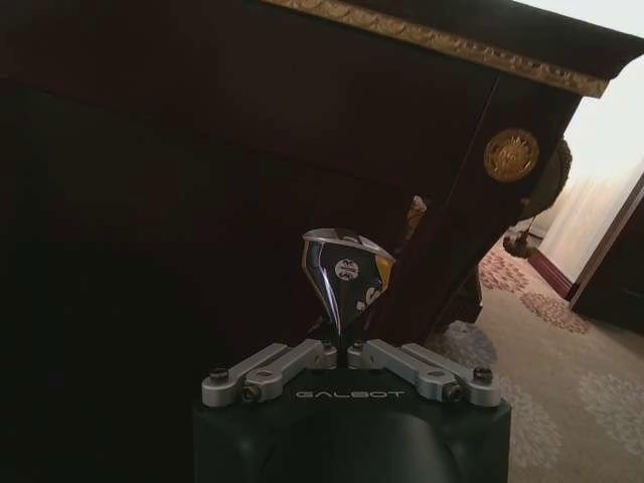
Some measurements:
[INFO] the point at (546, 294) camera distance: 2.0 m
[INFO] the point at (448, 292)/the point at (495, 324) closer to camera: the point at (448, 292)
[INFO] the point at (620, 355) observed depth: 1.6 m
